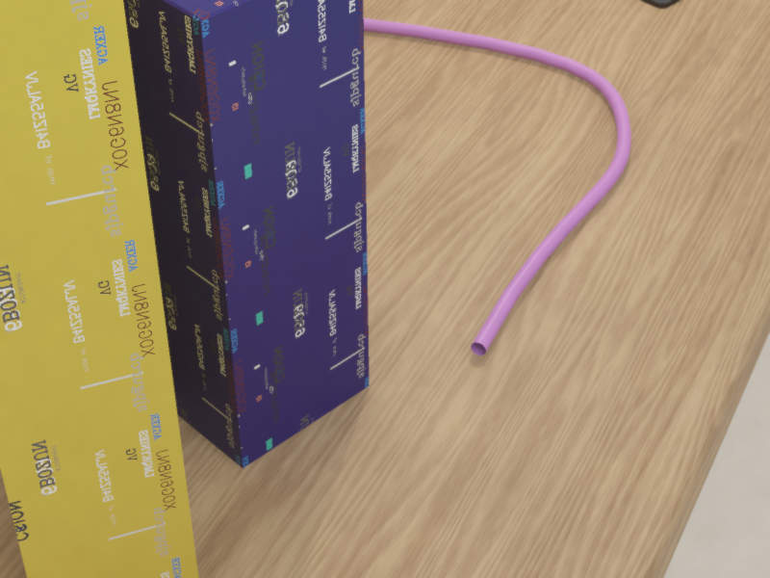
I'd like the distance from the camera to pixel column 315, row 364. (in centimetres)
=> 56.9
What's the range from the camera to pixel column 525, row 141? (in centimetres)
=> 74.3
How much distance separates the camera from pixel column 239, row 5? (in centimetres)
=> 45.2
